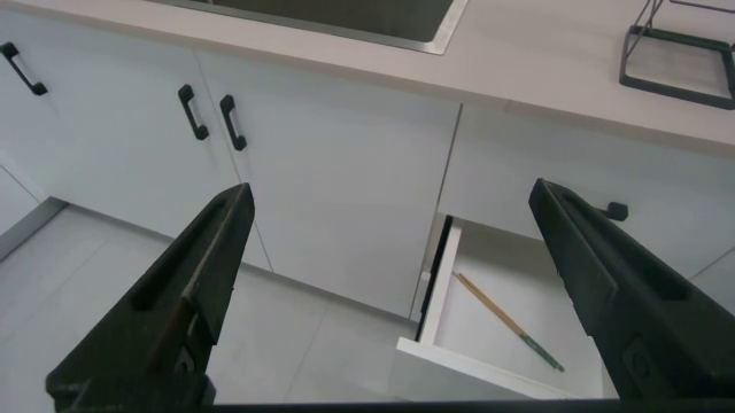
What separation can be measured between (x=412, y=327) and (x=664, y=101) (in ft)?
2.485

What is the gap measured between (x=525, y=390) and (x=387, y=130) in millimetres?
372

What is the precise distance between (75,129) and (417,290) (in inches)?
31.74

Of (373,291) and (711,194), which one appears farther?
(373,291)

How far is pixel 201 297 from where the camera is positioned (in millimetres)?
85

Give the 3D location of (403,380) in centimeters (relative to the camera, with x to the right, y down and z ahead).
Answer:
(5.9, 25.1, 54.9)

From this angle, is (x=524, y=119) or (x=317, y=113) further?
(x=317, y=113)

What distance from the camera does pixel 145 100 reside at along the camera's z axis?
640 mm

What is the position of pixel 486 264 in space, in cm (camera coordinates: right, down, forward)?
(24.4, 10.7, 74.1)

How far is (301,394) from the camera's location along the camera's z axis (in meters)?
0.904

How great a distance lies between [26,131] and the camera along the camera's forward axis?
0.865 metres

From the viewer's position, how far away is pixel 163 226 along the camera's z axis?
0.995 m

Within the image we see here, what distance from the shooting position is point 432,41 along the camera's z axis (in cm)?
48.5

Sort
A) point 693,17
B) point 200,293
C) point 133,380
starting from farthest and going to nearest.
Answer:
point 693,17 → point 200,293 → point 133,380

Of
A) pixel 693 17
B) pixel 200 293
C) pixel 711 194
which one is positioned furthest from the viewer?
pixel 693 17

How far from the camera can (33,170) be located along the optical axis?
1.010 metres

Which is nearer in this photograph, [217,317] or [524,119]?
[217,317]

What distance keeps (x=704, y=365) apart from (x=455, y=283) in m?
0.670

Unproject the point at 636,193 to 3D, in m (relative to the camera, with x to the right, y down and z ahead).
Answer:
(0.340, -0.021, 0.457)

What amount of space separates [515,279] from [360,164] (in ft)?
1.279

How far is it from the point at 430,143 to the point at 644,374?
17.79 inches

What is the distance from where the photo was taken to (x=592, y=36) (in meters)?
0.521

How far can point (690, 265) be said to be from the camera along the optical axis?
51.5 cm
